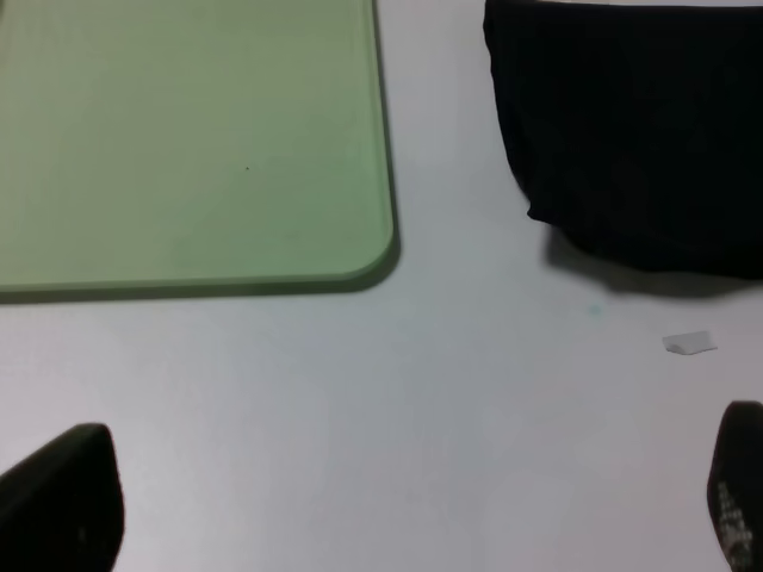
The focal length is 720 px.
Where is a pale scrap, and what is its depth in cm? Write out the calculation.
Pixel: (688, 344)
Edges: (665, 347), (711, 340)
Apparent size = √((711 - 665)² + (347 - 340)²) = 47 px
Actual size ≈ 2.7 cm
Distance = focal length × actual size / apparent size = 720 × 2.7 / 47 = 41.4 cm
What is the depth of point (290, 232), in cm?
42.9
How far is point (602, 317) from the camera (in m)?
0.413
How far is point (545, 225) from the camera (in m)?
0.446
